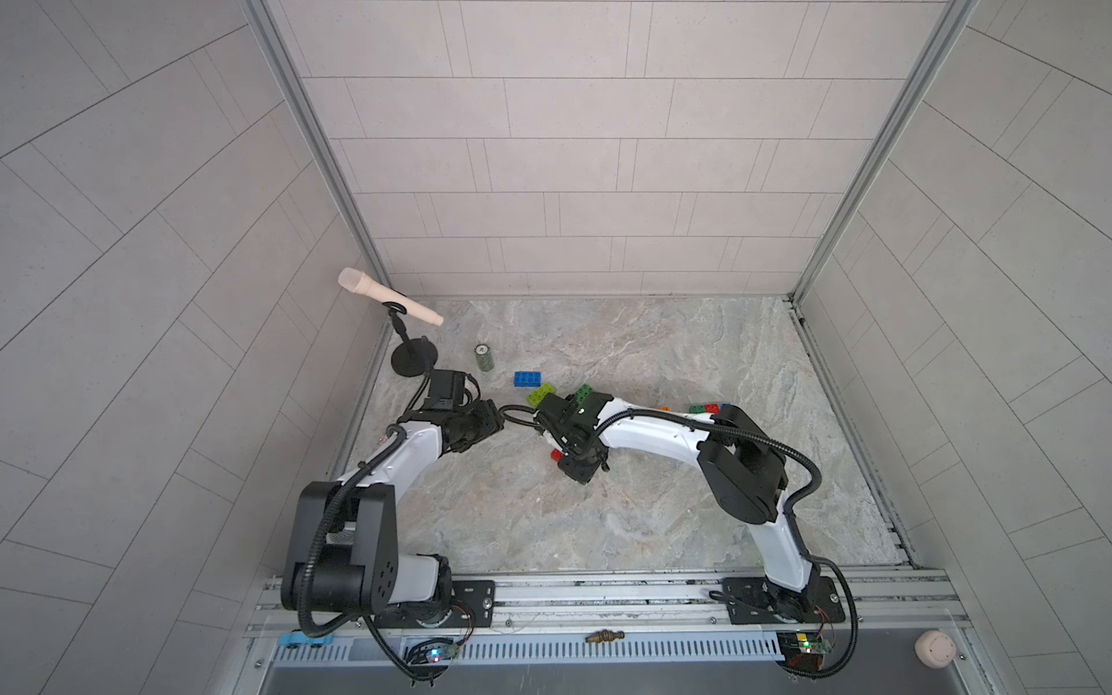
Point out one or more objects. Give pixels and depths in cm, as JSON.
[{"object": "pink round knob", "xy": [935, 648], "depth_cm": 67.4}, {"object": "aluminium rail frame", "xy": [659, 619], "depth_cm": 72.8}, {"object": "beige microphone", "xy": [353, 278], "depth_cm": 84.4}, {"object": "green battery cell", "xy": [483, 353], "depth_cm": 101.2}, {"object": "black microphone stand", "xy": [414, 358], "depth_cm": 105.9}, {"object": "brass fitting", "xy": [606, 636], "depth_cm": 69.7}]
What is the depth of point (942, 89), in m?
0.789
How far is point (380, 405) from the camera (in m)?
0.986
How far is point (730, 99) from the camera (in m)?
0.844
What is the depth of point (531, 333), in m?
1.126
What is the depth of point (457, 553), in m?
0.791
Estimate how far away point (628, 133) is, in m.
0.901
